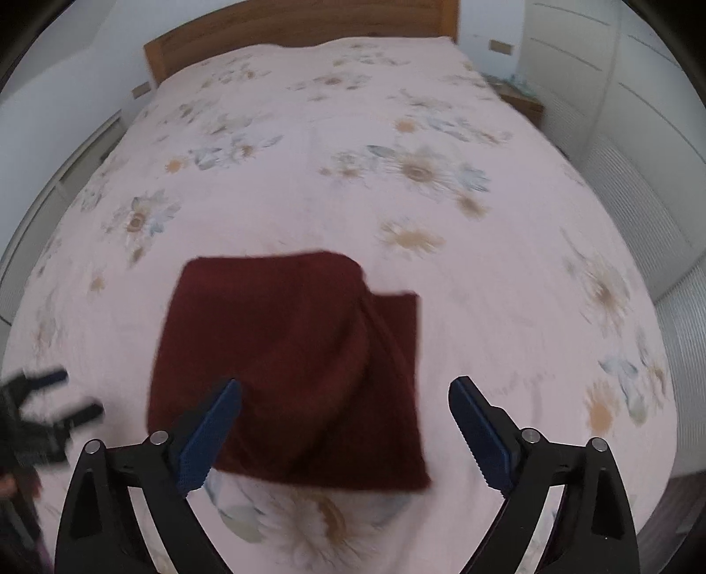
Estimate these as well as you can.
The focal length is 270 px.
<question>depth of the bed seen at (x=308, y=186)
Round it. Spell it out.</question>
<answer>forty-one centimetres</answer>
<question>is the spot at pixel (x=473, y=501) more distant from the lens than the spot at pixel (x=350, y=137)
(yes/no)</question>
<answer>no</answer>
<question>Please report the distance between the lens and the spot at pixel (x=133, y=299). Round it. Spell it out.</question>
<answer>thirty-three centimetres</answer>
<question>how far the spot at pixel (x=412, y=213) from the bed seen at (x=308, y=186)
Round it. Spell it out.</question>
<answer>seventeen centimetres</answer>
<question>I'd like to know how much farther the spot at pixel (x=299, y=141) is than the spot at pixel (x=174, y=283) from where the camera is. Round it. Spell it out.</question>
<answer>fifteen centimetres</answer>
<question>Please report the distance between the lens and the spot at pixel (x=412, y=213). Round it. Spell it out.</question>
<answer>thirty-six centimetres</answer>
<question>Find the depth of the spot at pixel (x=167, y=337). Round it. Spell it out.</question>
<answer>twenty-three centimetres</answer>
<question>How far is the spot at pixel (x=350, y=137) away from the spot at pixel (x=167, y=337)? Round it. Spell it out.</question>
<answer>forty-eight centimetres</answer>
